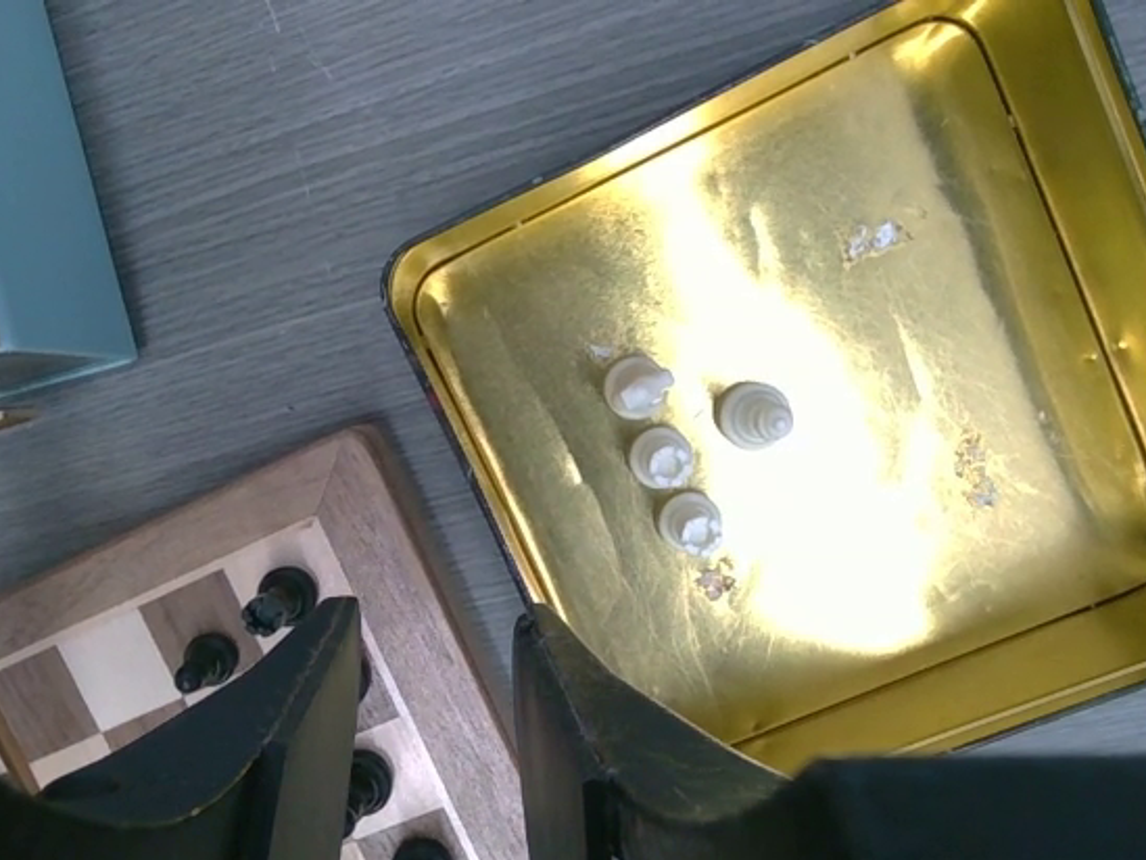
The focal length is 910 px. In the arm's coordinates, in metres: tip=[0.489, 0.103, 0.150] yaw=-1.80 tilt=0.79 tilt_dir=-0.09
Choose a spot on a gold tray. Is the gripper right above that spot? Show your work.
Gold tray: at (1015, 537)
Spot straight below the gripper: (495, 532)
Error right in the image ≈ 0.150 m
Error up in the image ≈ 0.001 m
Image right, in the arm's axes = (cos(yaw), sin(yaw)) = (cos(-1.80), sin(-1.80)) = (-0.227, -0.974)
Image up, in the arm's axes = (-sin(yaw), cos(yaw)) = (0.974, -0.227)
Move = error right · image right + error up · image up = 0.150 · (-0.227, -0.974) + 0.001 · (0.974, -0.227) = (-0.033, -0.146) m
New position = tip + move = (0.489, 0.103) + (-0.033, -0.146) = (0.456, -0.043) m
Length of the move = √((-0.033)² + (-0.146)²) = 0.150 m
Lined up (within 0.02 m)? 0.150 ≥ 0.02, so no
